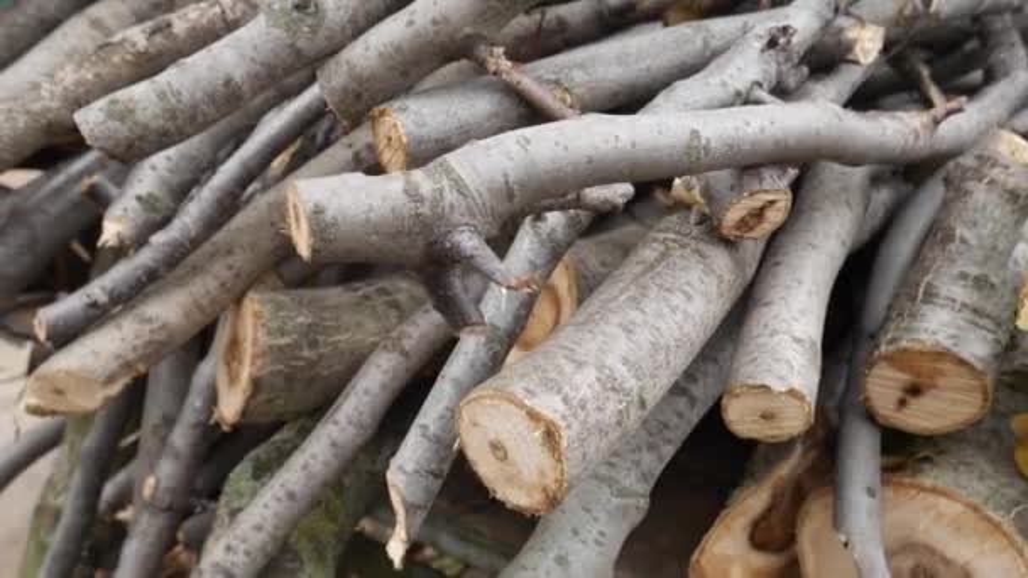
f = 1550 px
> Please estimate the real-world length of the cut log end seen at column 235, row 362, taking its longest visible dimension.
0.12 m
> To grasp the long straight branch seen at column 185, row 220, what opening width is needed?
0.03 m
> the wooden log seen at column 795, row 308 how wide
0.06 m
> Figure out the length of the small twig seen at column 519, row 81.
0.10 m
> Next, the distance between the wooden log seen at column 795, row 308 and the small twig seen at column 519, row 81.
0.28 m
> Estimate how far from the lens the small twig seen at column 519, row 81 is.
1.22 m
